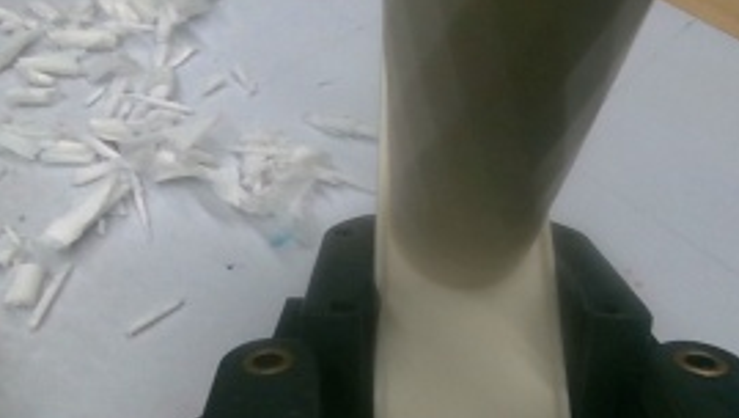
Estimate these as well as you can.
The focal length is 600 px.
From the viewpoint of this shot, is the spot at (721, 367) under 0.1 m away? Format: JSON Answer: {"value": true}
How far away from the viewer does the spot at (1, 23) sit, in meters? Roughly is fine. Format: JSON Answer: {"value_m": 0.31}
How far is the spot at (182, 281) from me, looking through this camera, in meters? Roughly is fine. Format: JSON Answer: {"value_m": 0.22}
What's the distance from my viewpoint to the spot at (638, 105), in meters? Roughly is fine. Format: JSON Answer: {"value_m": 0.29}
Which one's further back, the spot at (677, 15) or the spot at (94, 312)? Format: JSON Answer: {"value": "spot at (677, 15)"}
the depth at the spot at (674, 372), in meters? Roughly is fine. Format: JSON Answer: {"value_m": 0.07}
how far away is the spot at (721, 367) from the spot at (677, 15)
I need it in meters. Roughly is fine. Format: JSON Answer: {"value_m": 0.33}
